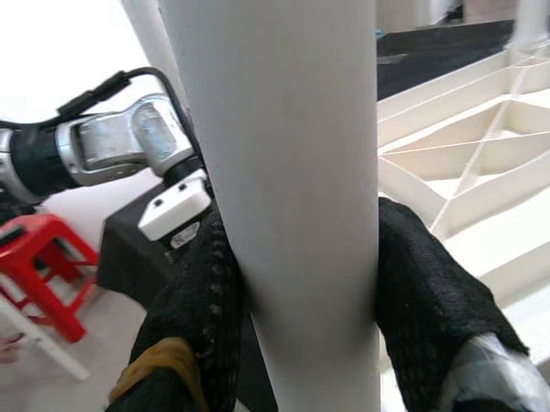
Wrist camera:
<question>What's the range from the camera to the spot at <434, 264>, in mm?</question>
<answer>63 mm</answer>
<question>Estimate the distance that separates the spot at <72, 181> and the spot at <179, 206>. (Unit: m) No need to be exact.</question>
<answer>0.14 m</answer>
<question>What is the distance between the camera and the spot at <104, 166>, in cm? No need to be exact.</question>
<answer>28 cm</answer>
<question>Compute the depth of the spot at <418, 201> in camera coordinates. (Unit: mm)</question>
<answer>308 mm</answer>
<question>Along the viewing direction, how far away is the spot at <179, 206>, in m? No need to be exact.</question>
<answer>0.21 m</answer>
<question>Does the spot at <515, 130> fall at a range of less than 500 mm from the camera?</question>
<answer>Yes</answer>
